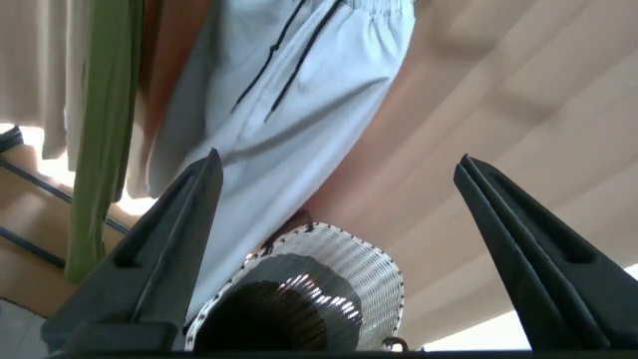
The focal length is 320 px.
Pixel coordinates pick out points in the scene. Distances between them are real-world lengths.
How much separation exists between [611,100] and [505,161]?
0.661 ft

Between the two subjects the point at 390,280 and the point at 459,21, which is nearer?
the point at 459,21

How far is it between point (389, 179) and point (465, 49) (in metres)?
0.342

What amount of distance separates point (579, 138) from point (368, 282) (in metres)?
0.564

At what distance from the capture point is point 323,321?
0.905 m

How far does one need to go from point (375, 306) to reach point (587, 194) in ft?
1.739

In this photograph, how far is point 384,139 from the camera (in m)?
0.738

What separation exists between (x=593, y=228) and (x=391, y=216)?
0.444m

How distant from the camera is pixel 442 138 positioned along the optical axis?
0.713m

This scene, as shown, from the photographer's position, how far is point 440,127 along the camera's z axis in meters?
0.694

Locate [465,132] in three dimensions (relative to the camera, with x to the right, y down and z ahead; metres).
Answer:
(0.324, -0.103, 0.693)

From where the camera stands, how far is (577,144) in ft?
2.087

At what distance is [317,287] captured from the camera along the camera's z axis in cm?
92.9

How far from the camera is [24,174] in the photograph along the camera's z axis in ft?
2.956

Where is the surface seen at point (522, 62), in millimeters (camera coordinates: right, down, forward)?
(375, -212, 575)

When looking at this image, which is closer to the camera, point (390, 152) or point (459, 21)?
point (459, 21)

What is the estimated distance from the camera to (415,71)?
0.617 m

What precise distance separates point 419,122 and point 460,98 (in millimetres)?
93

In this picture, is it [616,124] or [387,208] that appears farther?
[387,208]

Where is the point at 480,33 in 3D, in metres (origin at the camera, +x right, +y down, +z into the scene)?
(0.287, -0.253, 0.552)

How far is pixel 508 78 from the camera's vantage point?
599 millimetres
